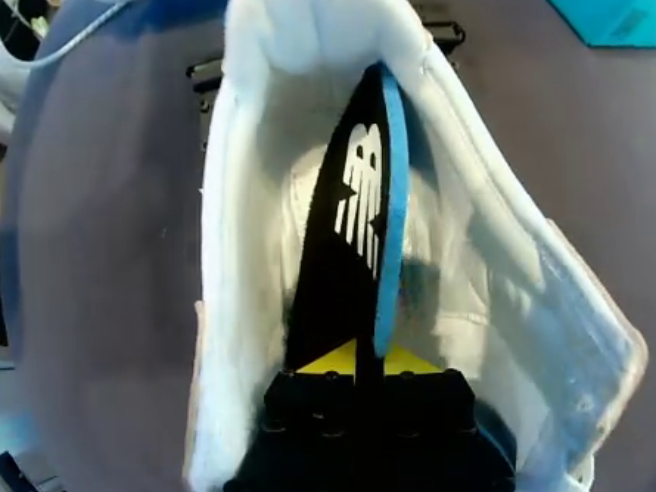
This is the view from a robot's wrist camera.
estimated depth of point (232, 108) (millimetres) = 77
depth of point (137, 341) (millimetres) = 163
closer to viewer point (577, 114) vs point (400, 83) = point (400, 83)
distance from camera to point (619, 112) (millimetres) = 149
